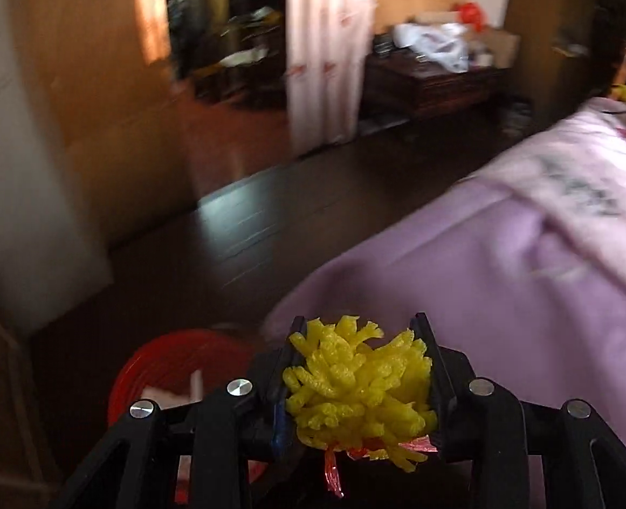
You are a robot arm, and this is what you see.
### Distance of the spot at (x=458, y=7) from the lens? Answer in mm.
Around 1677 millimetres.

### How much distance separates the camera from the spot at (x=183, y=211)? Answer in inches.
Maybe 60.8 inches.

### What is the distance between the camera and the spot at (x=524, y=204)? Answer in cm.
Approximately 24.2 centimetres.

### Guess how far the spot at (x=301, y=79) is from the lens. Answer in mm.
The spot at (x=301, y=79) sits about 1544 millimetres away.

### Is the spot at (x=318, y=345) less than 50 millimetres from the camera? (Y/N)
N

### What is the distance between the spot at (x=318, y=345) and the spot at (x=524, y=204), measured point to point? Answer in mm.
241 millimetres or so.

